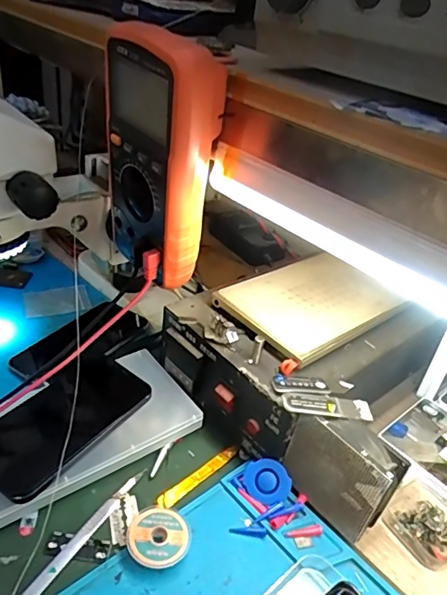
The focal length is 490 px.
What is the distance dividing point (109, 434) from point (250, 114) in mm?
271

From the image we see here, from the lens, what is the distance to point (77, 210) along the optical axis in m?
0.47

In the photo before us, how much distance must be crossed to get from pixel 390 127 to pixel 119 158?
200mm

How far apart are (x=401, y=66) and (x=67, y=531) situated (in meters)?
0.37

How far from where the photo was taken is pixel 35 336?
522mm

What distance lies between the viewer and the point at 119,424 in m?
0.41

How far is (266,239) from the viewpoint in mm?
672

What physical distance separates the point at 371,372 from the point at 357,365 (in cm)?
2.9

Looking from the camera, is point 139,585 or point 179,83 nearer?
point 179,83

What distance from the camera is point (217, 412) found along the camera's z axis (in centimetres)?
46.3

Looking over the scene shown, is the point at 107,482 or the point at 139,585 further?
the point at 107,482

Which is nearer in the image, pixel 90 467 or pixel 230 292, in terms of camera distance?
pixel 90 467

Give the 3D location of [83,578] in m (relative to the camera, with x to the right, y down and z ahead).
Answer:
(-0.096, 0.192, 0.329)

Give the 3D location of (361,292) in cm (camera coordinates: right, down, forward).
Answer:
(13.6, -0.5, 48.7)

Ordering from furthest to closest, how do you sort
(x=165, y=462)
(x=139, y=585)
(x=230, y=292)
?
(x=230, y=292) > (x=165, y=462) > (x=139, y=585)

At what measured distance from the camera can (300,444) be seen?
385 mm

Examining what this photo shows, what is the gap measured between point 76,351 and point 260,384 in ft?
0.49

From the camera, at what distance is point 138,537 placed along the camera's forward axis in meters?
0.35

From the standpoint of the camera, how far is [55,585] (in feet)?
1.06

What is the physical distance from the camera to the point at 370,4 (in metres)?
0.26

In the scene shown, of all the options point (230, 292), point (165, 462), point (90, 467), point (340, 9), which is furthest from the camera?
point (230, 292)

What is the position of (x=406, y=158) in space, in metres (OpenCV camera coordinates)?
(0.093, -0.071, 0.253)

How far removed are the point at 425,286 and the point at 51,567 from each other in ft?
1.30
